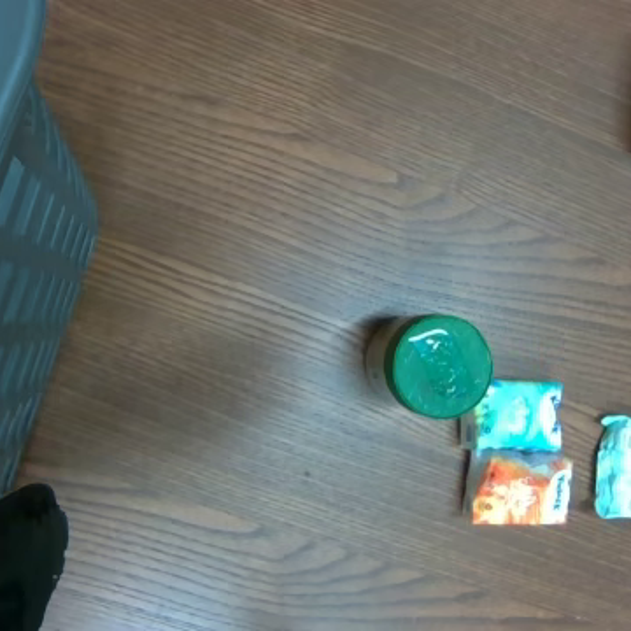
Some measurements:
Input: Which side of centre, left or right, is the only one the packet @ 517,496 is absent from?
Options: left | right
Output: left
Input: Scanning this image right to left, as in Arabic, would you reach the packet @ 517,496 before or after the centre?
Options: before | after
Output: before
